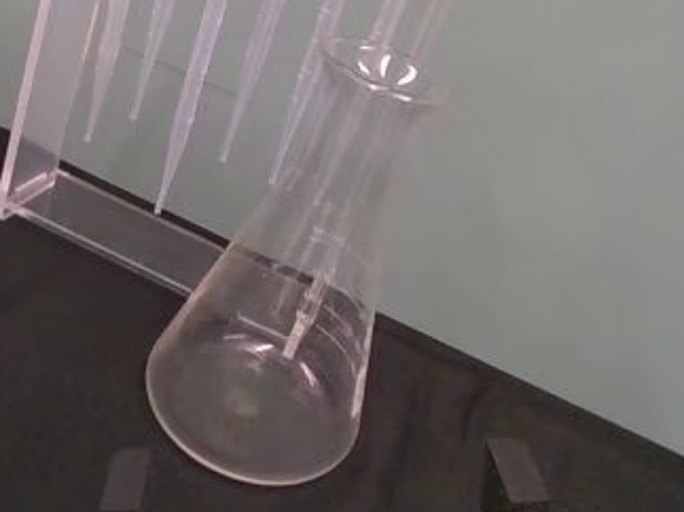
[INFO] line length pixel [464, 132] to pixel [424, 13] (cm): 32.7
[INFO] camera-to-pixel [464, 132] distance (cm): 64.6
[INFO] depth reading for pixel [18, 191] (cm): 38.1
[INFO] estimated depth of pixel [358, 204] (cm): 27.8
